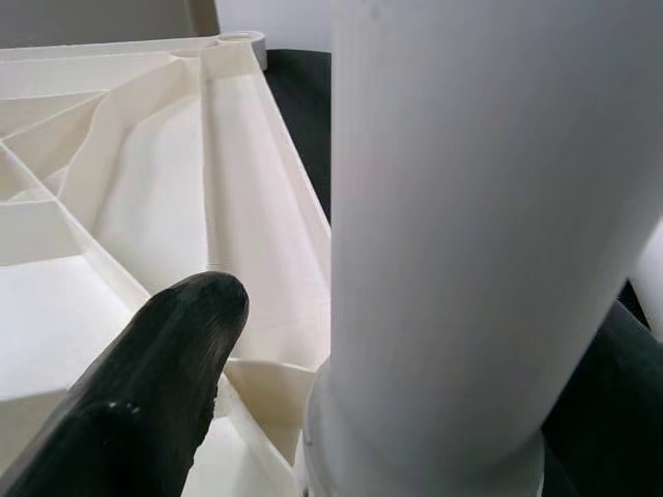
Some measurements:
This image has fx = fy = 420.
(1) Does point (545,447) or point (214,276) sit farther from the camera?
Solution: Point (214,276).
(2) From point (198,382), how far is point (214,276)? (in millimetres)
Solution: 28 mm.
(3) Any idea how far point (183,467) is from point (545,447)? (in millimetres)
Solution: 58 mm.
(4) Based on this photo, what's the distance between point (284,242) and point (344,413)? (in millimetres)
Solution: 140 mm.
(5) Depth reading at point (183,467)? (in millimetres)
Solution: 64 mm.
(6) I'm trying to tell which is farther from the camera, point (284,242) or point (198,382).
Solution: Point (284,242).
